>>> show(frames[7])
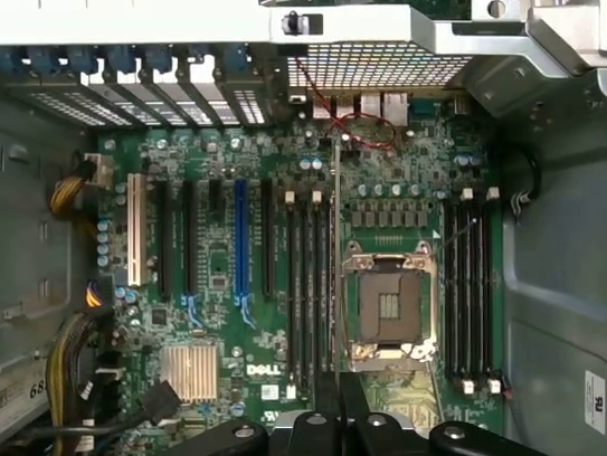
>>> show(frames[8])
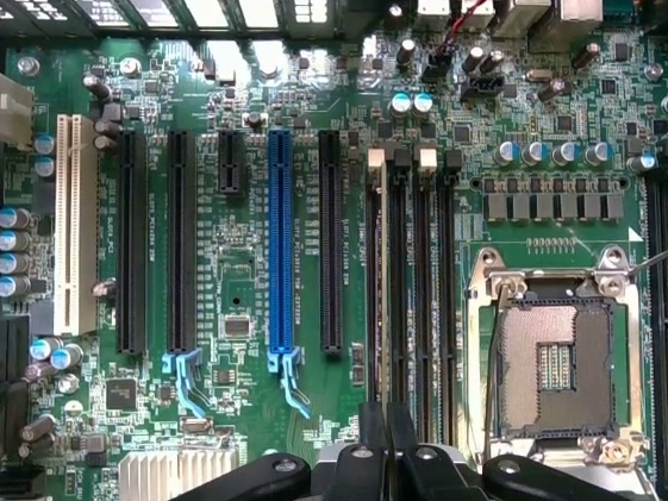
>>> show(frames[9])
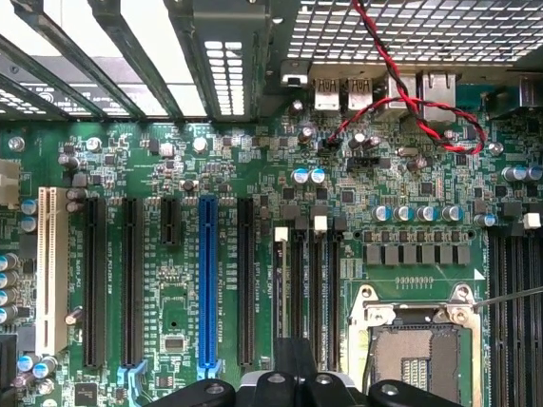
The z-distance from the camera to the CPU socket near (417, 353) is 21.1 centimetres.
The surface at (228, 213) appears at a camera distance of 21.0 centimetres.
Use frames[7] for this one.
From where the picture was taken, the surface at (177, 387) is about 34.8 centimetres away.
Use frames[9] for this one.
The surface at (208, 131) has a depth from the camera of 21.2 centimetres.
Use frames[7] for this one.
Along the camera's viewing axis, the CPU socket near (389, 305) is 35.4 centimetres out.
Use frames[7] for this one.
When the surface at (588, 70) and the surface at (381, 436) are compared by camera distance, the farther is the surface at (588, 70).
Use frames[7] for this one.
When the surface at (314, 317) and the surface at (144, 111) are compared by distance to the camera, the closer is the surface at (144, 111).
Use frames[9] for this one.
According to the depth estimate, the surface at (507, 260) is 21.8 centimetres from the camera.
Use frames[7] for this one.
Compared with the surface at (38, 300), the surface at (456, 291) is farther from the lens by 6.7 centimetres.
